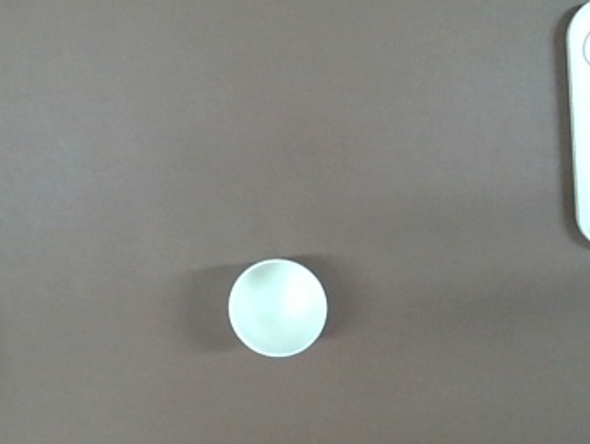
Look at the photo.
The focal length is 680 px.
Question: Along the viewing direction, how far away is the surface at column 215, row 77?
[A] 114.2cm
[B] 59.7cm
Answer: B

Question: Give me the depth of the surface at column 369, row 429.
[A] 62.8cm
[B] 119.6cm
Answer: A

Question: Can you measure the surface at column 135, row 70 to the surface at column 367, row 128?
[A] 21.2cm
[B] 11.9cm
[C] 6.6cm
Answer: A

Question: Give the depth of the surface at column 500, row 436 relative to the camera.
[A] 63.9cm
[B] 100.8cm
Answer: A

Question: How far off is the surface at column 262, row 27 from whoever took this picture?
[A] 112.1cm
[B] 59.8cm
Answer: B

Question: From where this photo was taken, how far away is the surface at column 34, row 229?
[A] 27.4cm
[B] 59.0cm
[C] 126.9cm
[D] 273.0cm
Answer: B

